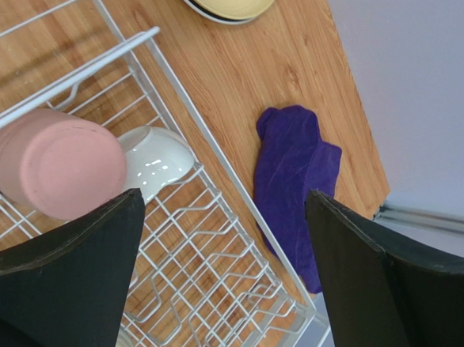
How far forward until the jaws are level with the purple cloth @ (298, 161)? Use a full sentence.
The gripper's remaining advance to be level with the purple cloth @ (298, 161) is 0.257 metres.

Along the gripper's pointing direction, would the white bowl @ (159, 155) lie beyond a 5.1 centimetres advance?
Yes.

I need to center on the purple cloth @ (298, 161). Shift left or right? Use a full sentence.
The side of the gripper that the purple cloth @ (298, 161) is on is the right.

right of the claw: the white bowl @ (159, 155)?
No.

